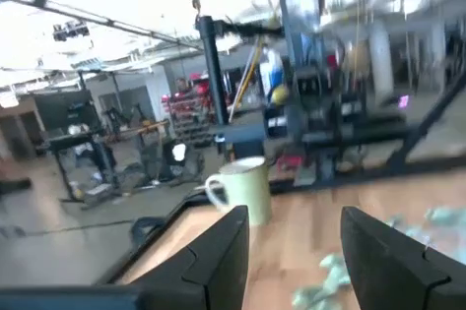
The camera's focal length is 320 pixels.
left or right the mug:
Left.
